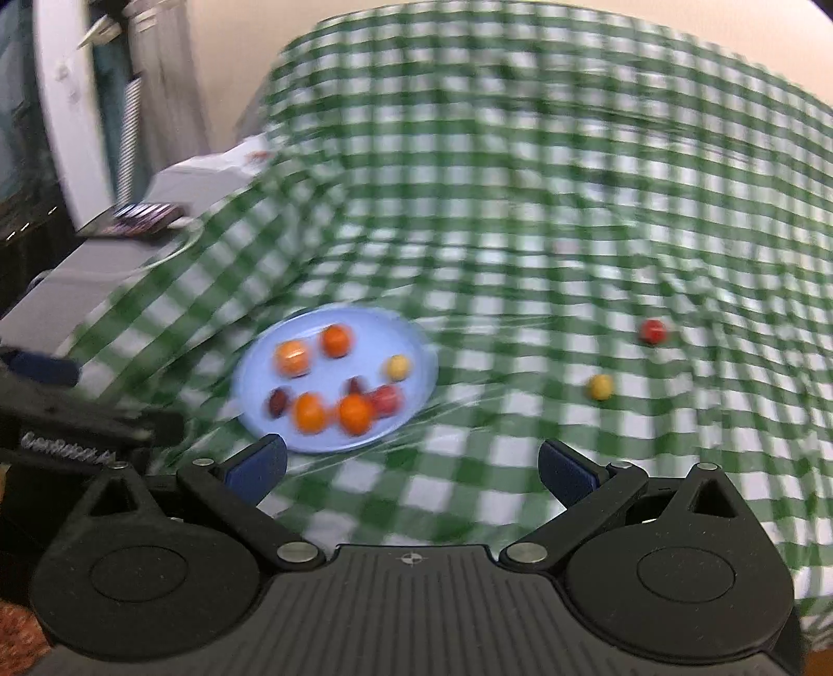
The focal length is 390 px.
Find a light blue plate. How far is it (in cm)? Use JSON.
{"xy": [383, 334], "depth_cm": 43.8}
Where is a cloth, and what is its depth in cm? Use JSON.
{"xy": [530, 179], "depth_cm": 59.3}
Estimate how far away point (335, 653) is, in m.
0.036
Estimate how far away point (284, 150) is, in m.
0.490
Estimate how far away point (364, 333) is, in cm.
44.3
